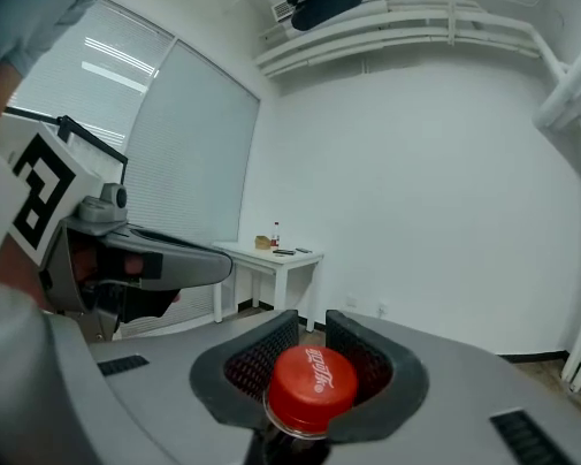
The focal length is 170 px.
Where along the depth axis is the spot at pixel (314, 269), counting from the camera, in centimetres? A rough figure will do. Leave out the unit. 149
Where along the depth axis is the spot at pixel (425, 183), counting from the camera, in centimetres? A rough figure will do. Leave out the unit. 103
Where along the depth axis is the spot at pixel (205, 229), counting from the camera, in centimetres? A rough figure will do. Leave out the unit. 146
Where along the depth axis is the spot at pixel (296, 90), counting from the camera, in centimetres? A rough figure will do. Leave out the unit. 175
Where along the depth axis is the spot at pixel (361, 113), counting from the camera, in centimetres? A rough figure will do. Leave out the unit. 131
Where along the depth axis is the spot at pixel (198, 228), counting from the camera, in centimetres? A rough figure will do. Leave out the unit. 141
